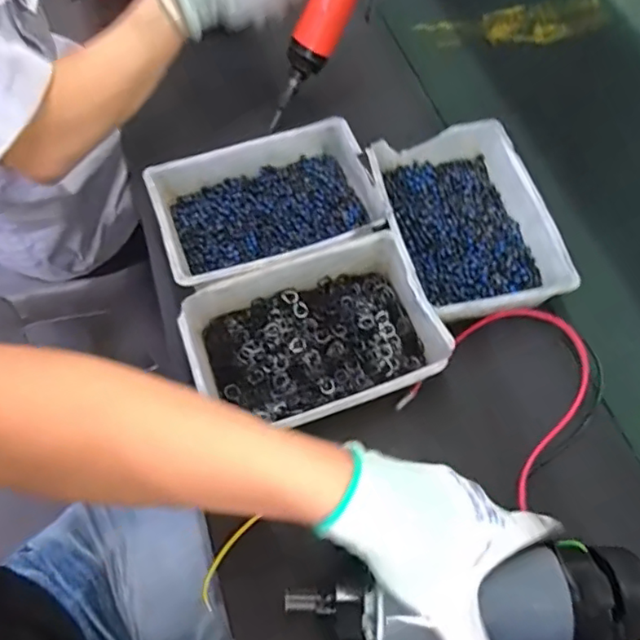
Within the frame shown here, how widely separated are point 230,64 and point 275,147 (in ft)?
0.667

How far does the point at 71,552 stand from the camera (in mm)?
548

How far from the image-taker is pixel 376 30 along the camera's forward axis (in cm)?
66.7

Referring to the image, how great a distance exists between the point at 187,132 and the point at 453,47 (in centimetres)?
36.1

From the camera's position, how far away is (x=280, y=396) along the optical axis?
48.3 cm

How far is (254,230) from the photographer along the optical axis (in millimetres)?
568

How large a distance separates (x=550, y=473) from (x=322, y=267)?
0.255m

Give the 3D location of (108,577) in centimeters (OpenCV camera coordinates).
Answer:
(-19.7, 24.0, 53.1)

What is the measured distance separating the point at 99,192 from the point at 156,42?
24.9 centimetres

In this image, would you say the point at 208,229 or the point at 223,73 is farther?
the point at 223,73

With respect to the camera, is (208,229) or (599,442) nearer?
(599,442)

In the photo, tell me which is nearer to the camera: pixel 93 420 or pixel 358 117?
pixel 93 420

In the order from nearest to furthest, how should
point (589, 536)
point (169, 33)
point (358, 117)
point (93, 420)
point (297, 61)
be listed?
point (93, 420), point (589, 536), point (169, 33), point (297, 61), point (358, 117)

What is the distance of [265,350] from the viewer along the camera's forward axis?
0.492 meters

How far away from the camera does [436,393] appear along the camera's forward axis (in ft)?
1.671

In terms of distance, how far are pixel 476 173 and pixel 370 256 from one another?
0.572 ft

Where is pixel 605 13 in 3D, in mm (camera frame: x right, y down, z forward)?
(393, -422, 803)

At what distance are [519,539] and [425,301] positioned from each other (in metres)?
0.199

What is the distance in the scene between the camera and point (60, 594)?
1.678ft

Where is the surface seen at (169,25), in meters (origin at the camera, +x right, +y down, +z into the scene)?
(-0.138, -0.271, 0.536)

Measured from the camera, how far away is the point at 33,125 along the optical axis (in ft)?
1.654

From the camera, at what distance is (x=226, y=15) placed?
57.2cm

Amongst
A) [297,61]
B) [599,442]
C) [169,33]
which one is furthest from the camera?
[297,61]
